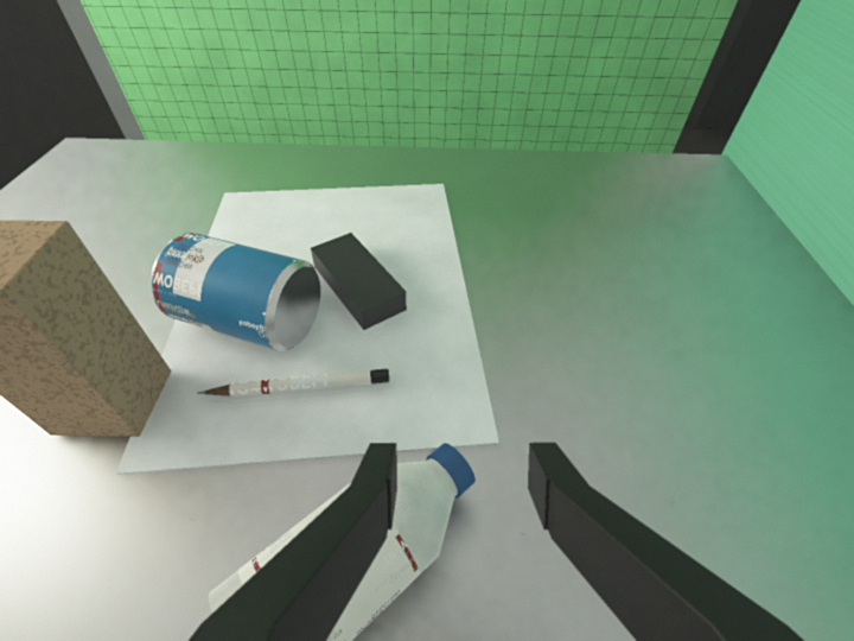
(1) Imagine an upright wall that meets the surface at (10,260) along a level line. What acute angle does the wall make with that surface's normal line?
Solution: 0 deg
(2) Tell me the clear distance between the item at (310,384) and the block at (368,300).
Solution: 5 cm
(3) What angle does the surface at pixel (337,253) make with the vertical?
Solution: 90 deg
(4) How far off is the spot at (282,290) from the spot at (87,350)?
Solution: 12 cm
